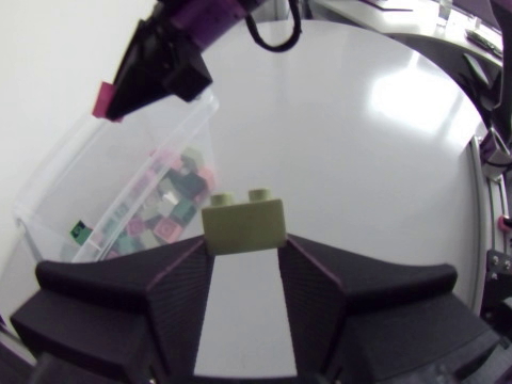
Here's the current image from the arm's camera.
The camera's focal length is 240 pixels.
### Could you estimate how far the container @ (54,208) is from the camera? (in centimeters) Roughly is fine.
Around 26 centimeters.

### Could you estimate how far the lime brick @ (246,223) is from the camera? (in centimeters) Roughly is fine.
Around 10 centimeters.

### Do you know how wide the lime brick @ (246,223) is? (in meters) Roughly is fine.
Around 0.02 meters.

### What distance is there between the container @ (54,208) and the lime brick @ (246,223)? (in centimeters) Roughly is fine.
Around 32 centimeters.

